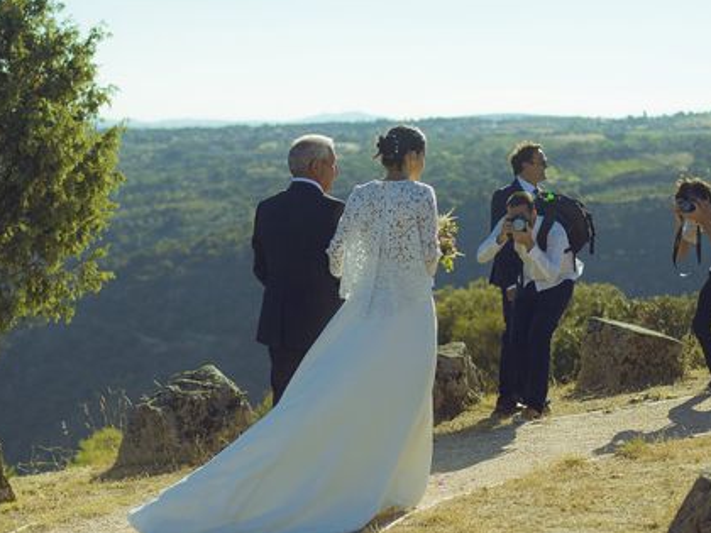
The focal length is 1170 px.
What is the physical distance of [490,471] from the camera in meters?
7.94

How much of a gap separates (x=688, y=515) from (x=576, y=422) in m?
4.49

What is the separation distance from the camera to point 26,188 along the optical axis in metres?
14.2

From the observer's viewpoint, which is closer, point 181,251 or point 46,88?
point 46,88

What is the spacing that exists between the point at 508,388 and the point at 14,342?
52328 millimetres

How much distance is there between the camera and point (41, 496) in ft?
29.9

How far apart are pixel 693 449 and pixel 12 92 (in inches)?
388

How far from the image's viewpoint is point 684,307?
16784 millimetres

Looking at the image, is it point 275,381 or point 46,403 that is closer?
point 275,381

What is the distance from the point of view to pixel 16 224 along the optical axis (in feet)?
46.5

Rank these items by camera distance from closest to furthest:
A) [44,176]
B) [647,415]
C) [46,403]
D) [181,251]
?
[647,415], [44,176], [46,403], [181,251]

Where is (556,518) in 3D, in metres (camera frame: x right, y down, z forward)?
(1.05, 1.32, 6.09)

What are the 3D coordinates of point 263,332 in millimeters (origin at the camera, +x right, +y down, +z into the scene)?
(-568, 408, 7265)

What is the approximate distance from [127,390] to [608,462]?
4911cm

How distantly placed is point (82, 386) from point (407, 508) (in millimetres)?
49539

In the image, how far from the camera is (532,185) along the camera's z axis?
9609 mm

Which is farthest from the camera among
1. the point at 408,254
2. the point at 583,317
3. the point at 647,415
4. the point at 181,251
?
the point at 181,251

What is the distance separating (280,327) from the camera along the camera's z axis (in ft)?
23.6

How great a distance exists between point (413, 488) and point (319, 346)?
983 millimetres

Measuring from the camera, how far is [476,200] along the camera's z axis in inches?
2722

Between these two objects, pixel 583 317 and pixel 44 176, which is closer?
pixel 44 176

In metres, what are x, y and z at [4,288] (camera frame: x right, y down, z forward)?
(-4.29, 0.27, 14.51)

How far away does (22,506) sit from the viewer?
344 inches
